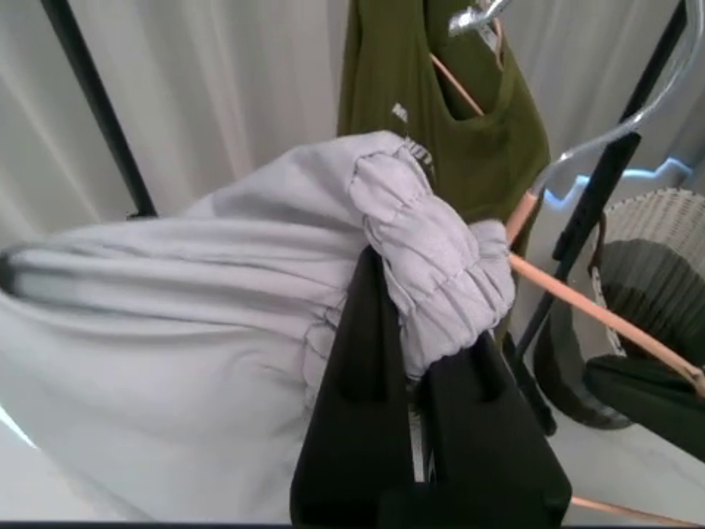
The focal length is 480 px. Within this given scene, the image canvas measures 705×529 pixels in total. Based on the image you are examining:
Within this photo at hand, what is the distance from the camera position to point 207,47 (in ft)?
3.481

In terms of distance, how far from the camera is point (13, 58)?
3.232 feet

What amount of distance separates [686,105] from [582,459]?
127.1 centimetres

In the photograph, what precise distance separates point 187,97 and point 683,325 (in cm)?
133.6

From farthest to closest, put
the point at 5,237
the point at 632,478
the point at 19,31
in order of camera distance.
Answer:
the point at 5,237
the point at 632,478
the point at 19,31

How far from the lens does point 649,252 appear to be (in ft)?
3.958

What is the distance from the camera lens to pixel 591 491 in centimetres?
110.3

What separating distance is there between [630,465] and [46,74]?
5.340 ft

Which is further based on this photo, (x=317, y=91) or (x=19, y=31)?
(x=317, y=91)

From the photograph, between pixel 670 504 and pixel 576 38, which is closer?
pixel 670 504

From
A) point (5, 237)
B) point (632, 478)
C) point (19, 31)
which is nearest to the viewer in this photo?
point (19, 31)

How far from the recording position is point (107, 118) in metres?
0.519

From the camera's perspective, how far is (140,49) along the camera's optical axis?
3.401 ft

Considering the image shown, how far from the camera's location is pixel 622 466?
3.756 ft

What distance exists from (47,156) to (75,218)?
0.200m

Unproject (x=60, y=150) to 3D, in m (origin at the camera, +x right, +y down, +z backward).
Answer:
(-0.708, -0.277, -1.155)

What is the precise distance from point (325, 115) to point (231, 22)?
0.328 meters

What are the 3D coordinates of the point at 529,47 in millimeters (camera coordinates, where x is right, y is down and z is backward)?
(476, -583, -1268)

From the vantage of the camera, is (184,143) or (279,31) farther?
(184,143)

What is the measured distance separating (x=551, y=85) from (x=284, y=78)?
0.786m

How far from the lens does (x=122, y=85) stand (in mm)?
1096

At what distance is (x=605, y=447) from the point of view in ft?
3.844

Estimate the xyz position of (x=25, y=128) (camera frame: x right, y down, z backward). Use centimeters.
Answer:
(-76.3, -31.8, -110.9)
